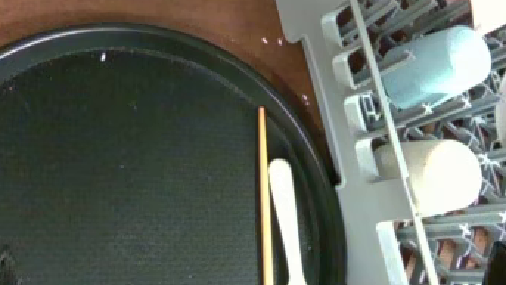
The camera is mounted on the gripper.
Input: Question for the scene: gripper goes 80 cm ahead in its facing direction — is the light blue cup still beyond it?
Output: Nope.
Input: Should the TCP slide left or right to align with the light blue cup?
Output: Right.
